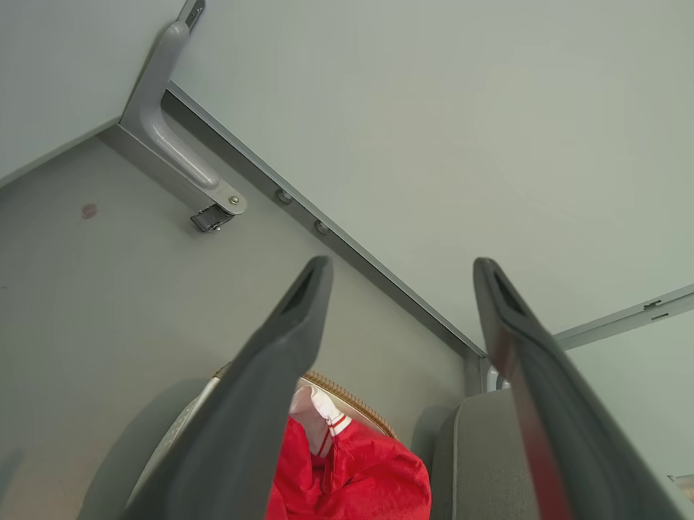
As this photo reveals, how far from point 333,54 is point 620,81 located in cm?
40.4

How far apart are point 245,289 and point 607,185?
62.7 cm

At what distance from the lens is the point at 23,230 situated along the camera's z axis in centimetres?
45.5

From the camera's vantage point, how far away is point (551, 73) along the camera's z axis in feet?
1.454

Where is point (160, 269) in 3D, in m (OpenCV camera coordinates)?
(-0.264, 0.012, 0.542)

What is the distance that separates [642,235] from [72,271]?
0.877 meters

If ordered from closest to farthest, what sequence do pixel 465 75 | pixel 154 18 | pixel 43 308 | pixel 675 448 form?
1. pixel 154 18
2. pixel 43 308
3. pixel 465 75
4. pixel 675 448

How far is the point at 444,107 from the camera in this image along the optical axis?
0.514 meters

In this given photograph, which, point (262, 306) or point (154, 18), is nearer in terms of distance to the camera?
point (154, 18)

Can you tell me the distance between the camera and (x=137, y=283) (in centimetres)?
51.2

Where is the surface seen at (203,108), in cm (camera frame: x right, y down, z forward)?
(-23.9, -25.6, 61.7)

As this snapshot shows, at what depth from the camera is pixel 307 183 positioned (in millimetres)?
670

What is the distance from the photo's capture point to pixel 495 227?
63.4 cm

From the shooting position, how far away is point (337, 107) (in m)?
0.558

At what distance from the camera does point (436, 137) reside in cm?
54.9

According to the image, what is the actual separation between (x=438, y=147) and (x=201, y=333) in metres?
0.460

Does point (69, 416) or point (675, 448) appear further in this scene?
point (675, 448)

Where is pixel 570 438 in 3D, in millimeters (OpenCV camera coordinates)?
(38, 30, 55)

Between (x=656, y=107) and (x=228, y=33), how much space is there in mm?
626

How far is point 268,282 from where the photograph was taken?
2.137ft

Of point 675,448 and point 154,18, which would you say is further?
point 675,448

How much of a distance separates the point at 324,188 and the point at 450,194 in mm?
233

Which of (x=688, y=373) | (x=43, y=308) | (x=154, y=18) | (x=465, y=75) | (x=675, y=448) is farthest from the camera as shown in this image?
(x=675, y=448)
